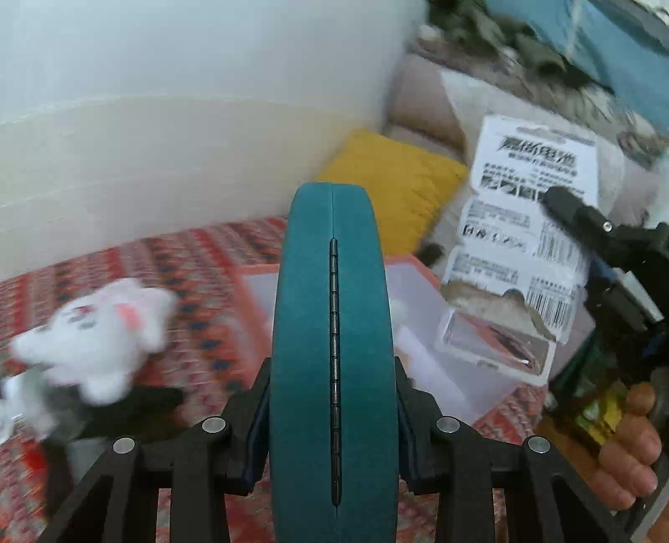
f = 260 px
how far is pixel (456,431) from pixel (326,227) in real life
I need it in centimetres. Looks like 9.2 centimetres.
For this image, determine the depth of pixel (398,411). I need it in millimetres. Roughly 80 millimetres from the viewpoint.
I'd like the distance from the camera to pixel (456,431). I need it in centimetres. Looks like 6.5 centimetres.
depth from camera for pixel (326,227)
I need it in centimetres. It's 10.9 centimetres away.
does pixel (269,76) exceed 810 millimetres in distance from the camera No
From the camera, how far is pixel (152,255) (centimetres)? Around 51.9 centimetres.
